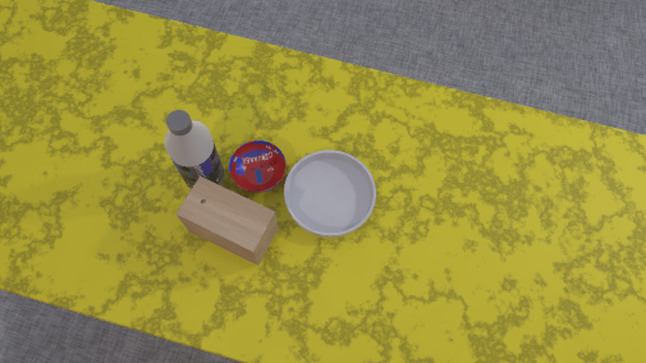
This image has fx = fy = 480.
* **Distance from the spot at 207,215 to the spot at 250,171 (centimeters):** 13
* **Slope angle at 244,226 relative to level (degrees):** 0
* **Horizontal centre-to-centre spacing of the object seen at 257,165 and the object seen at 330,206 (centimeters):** 12
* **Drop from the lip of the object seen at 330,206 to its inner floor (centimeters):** 2
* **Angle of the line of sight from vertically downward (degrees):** 23
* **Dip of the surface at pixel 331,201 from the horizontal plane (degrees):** 0
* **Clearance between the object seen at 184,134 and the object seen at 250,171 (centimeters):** 1
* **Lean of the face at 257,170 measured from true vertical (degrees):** 90
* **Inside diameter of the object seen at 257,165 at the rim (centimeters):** 8
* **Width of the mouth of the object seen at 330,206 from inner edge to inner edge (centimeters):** 13
